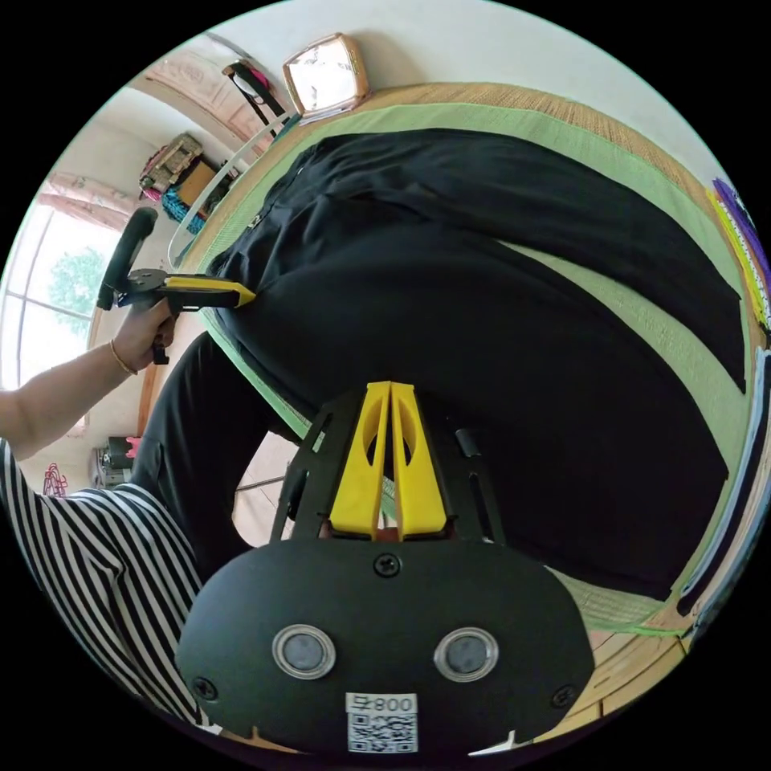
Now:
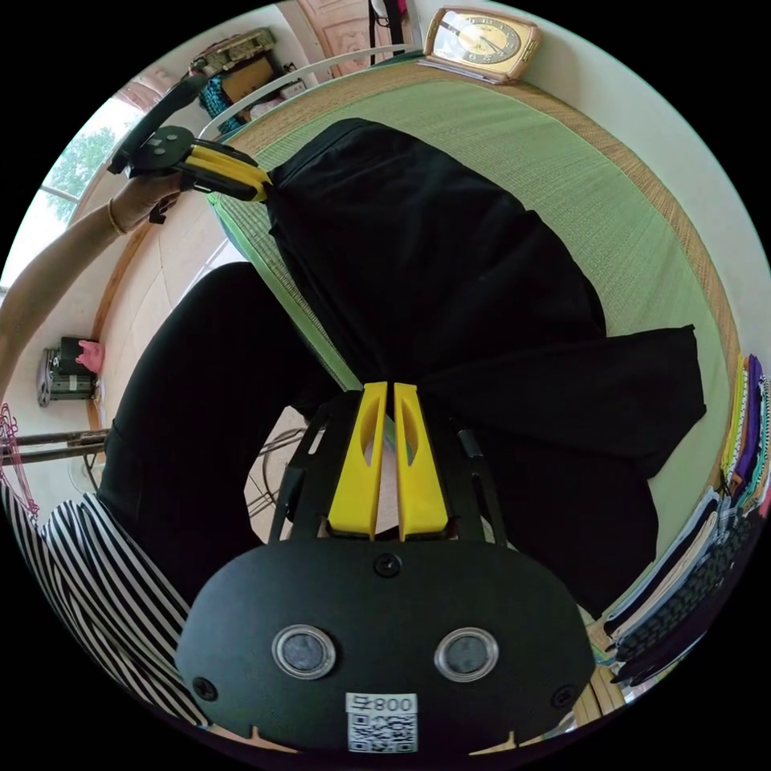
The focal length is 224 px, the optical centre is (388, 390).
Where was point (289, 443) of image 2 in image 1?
hidden
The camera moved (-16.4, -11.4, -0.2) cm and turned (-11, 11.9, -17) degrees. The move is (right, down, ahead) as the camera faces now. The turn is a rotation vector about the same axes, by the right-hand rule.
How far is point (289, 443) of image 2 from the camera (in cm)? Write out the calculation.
In image 1: hidden, so can't triangulate
Estimated depth ≈ 74.4 cm
